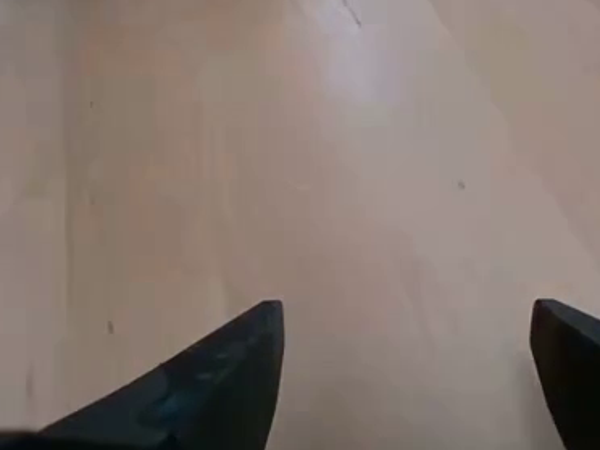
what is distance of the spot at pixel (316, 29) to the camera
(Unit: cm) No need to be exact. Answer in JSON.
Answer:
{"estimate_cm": 20}
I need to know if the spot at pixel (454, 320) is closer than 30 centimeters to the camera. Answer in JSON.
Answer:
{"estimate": true}
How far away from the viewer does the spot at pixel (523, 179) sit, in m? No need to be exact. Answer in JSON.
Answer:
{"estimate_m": 0.14}
